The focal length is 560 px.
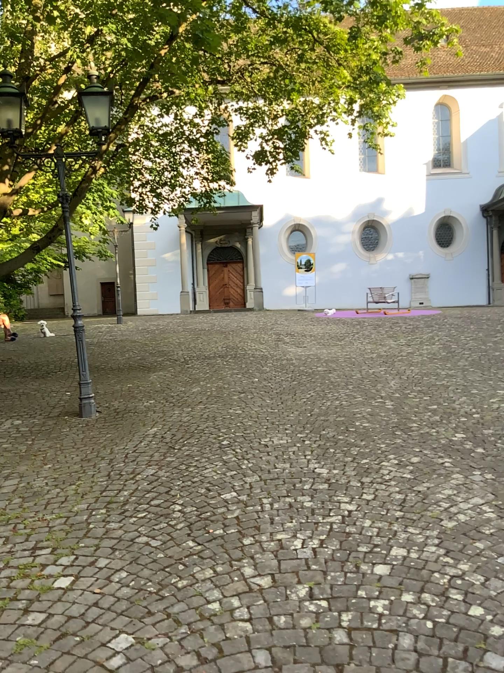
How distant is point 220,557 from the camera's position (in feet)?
8.62

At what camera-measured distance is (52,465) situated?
4.34m

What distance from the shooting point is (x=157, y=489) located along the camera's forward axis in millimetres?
3600

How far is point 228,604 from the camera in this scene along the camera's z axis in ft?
7.36

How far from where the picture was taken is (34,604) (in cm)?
235

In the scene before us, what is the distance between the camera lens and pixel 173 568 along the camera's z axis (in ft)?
8.43

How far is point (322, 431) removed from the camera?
4.65m

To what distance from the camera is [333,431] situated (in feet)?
15.2

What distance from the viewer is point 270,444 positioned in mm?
4359

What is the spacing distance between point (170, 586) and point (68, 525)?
1009 millimetres

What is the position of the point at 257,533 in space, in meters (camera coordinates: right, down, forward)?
(0.03, 1.04, 2.83)

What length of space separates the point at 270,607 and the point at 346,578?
37 cm

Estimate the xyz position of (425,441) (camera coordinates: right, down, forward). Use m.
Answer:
(1.30, 0.84, 4.15)

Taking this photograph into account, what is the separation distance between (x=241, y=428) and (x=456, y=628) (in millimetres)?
3002

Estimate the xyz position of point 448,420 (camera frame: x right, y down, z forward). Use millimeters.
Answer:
(1646, 760, 4641)

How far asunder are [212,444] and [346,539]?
6.31 feet
